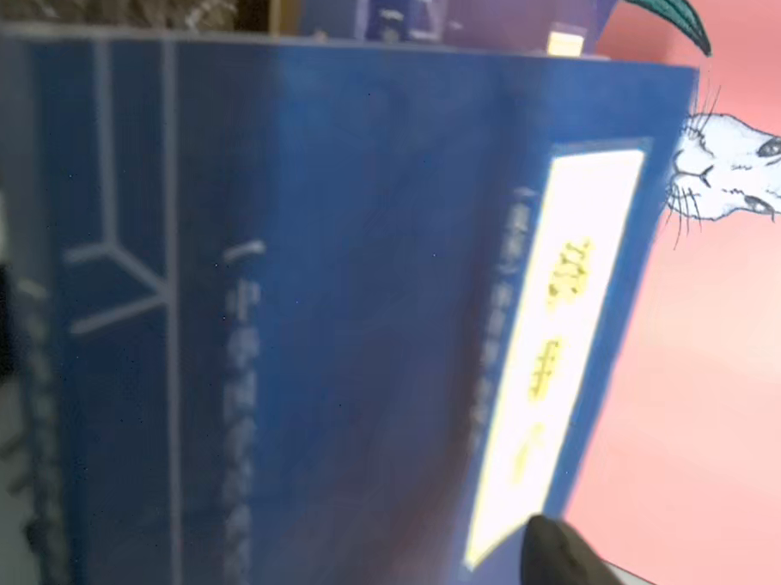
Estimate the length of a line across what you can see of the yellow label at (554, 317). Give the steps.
Physical size ≈ 9.0 cm
Edges: (491, 551), (600, 151)
Size in pixels = √((600 - 491)² + (551 - 151)²) = 415 px
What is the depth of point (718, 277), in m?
0.391
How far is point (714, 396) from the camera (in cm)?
40.9
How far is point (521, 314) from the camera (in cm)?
11.0
